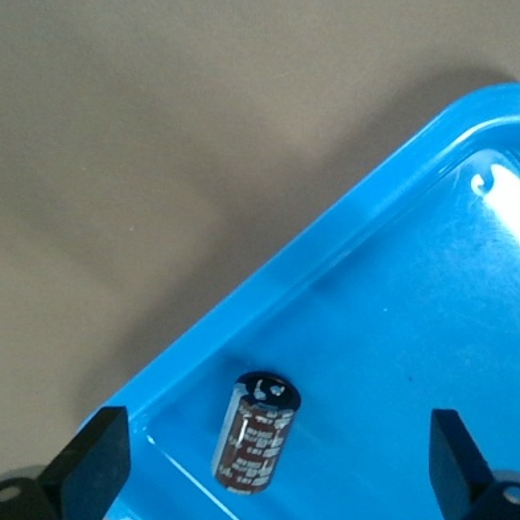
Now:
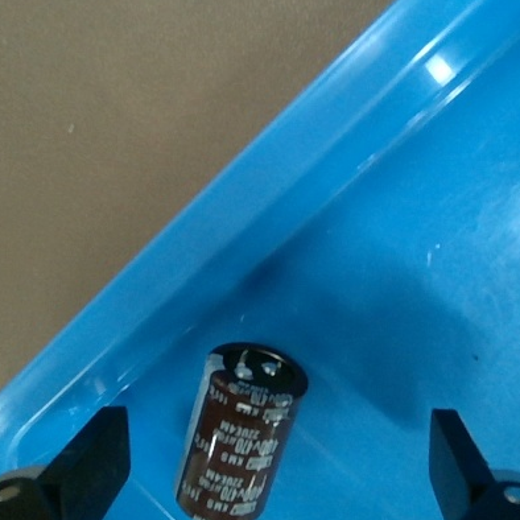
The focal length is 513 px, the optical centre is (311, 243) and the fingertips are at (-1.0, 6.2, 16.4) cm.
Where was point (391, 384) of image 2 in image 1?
[354, 397]
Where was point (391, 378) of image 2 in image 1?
[355, 392]
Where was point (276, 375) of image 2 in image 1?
[280, 395]
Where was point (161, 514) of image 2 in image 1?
[197, 488]
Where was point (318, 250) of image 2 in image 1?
[307, 311]
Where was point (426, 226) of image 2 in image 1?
[377, 297]
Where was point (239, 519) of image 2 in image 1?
[257, 488]
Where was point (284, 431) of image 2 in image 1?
[287, 430]
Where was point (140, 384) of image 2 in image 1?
[181, 401]
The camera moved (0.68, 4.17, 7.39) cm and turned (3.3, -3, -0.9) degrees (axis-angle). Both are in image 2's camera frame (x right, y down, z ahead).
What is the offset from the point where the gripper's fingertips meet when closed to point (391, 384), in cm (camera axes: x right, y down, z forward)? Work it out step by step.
In image 1: (354, 397)
Lens distortion: small
Without the rotation = (354, 397) rotated by (-3.3, 3, 0.9) degrees = (380, 432)
Parallax in y = 432 − 384 = 48 px
Pixels from centre = 432 − 243 = 189 px
Depth = (focal length × move down − pixels from centre × move ahead) ÷ parallax = (513 × 4.17 − 189 × 7.39) ÷ 48 = (2139.21 − 1396.71) ÷ 48 = 742.5 ÷ 48 = 15.5 cm
Right of the camera = (x − centre x) × depth ÷ focal length = (391 − 311) × 15.5 ÷ 513 = 2.4 cm
Down from the camera = (y − centre y) × depth ÷ focal length = (384 − 243) × 15.5 ÷ 513 = 4.3 cm
From the fingertips = (right, down, depth) − fingertips = (2.4, 4.3, 15.5) − (-1.0, 6.2, 16.4) = (3.4, -1.9, -0.9) cm
Between the fingers? no
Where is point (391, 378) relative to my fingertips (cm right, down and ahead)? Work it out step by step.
In image 1: (355, 392)
Lens distortion: small
Without the rotation = (355, 392) rotated by (-3.3, 3, 0.9) degrees = (381, 427)
Parallax in y = 427 − 378 = 49 px
Pixels from centre = 427 − 243 = 184 px
Depth = (focal length × move down − pixels from centre × move ahead) ÷ parallax = (513 × 4.17 − 184 × 7.39) ÷ 49 = (2139.21 − 1359.76) ÷ 49 = 779.45 ÷ 49 = 15.9 cm
Right of the camera = (x − centre x) × depth ÷ focal length = (391 − 311) × 15.9 ÷ 513 = 2.5 cm
Down from the camera = (y − centre y) × depth ÷ focal length = (378 − 243) × 15.9 ÷ 513 = 4.2 cm
From the fingertips = (right, down, depth) − fingertips = (2.5, 4.2, 15.9) − (-1.0, 6.2, 16.4) = (3.5, -2.0, -0.5) cm
Between the fingers? no
